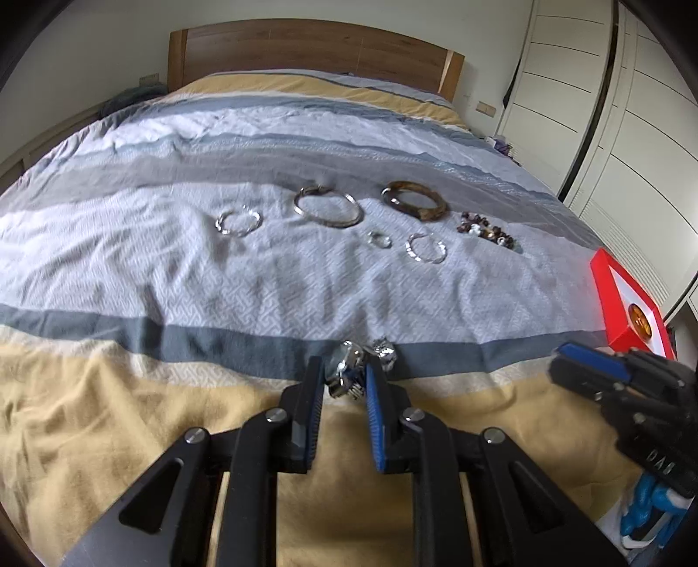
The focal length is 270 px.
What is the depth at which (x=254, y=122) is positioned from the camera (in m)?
0.479

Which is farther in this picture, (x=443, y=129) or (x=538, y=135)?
(x=538, y=135)

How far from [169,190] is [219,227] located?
10.7 centimetres

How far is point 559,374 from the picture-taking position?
0.109 m

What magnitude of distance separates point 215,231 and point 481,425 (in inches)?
9.17

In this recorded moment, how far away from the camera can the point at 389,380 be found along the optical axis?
0.461 ft

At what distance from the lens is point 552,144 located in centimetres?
106.3

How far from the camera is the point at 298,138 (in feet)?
1.370

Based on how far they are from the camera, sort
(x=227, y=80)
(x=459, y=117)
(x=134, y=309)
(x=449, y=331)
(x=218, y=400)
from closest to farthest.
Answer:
(x=218, y=400) < (x=134, y=309) < (x=449, y=331) < (x=227, y=80) < (x=459, y=117)

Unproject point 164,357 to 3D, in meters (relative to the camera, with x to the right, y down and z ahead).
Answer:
(-0.098, 0.034, 0.118)

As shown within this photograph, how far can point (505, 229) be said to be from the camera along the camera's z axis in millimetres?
294

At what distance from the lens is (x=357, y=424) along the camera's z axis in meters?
0.116

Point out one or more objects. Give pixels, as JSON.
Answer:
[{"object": "red box", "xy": [627, 305]}, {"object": "wooden headboard", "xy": [314, 52]}, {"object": "large silver bangle", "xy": [327, 210]}, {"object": "brown bangle", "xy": [414, 202]}, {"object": "small ring", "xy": [378, 239]}, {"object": "twisted silver bangle", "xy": [239, 221]}]

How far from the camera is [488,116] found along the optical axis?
1457 millimetres

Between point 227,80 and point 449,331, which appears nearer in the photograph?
point 449,331

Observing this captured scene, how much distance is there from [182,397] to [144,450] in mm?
36

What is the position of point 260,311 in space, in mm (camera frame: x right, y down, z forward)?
(-50, 10, 151)

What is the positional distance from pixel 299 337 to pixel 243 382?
0.040 meters
